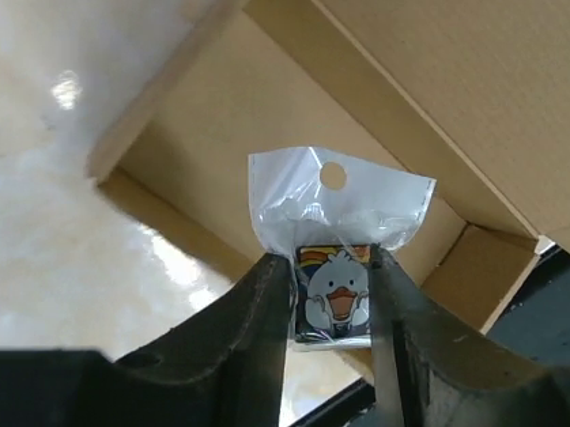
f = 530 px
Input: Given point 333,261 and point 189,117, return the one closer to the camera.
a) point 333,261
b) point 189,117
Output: a)
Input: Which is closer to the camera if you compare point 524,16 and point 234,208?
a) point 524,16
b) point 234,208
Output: a)
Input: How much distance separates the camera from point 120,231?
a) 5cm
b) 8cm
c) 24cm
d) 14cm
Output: c)
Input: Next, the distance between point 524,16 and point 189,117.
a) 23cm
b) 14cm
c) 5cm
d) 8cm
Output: b)
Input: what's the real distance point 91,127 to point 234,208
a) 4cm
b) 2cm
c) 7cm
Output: c)
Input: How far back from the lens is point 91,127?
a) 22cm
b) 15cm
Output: a)
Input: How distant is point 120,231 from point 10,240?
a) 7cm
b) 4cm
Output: b)
